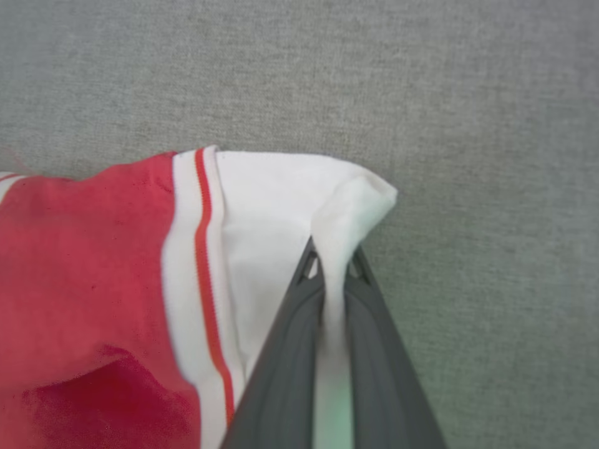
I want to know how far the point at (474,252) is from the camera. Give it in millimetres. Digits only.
105
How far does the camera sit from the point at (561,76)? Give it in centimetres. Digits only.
10.3
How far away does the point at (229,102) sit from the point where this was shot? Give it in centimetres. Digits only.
12.9
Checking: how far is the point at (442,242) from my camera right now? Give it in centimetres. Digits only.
10.8
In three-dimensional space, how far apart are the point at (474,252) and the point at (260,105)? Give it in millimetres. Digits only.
101
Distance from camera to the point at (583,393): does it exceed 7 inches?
No.
